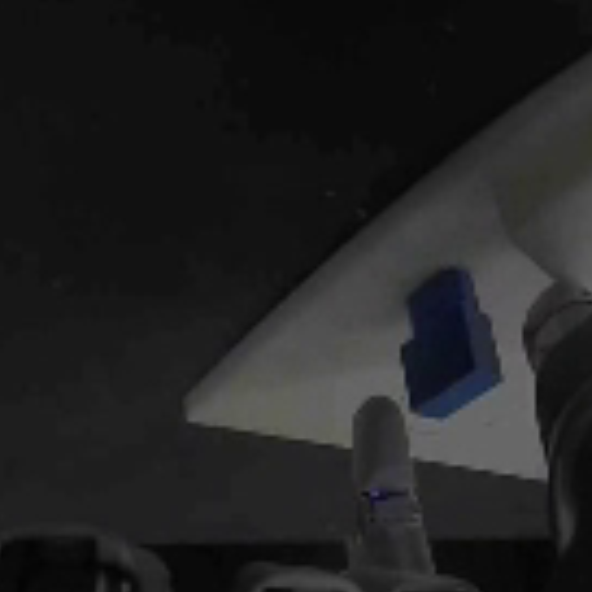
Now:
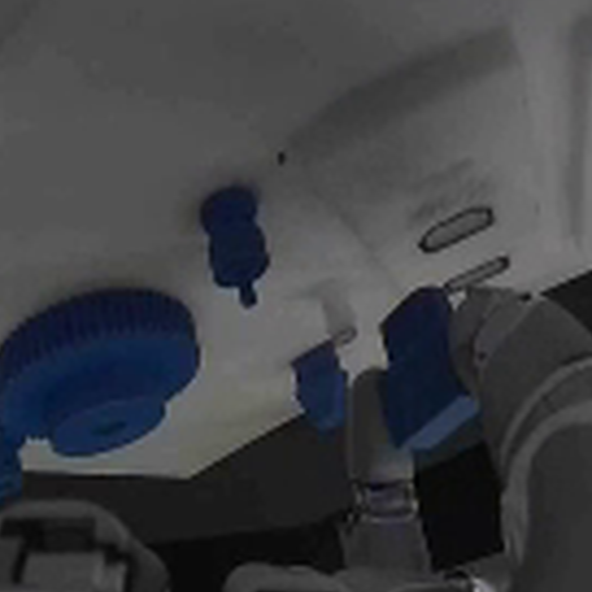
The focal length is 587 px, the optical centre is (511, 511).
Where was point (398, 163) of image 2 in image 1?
out of view
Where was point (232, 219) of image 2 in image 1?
out of view
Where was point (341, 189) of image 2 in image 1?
out of view
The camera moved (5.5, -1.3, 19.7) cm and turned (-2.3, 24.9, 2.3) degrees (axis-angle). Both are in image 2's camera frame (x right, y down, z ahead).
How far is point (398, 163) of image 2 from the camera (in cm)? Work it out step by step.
Same point in image 1: out of view, so can't triangulate
Depth ≈ 12.6 cm
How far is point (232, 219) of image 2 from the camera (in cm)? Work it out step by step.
Same point in image 1: out of view, so can't triangulate
Depth ≈ 11.9 cm
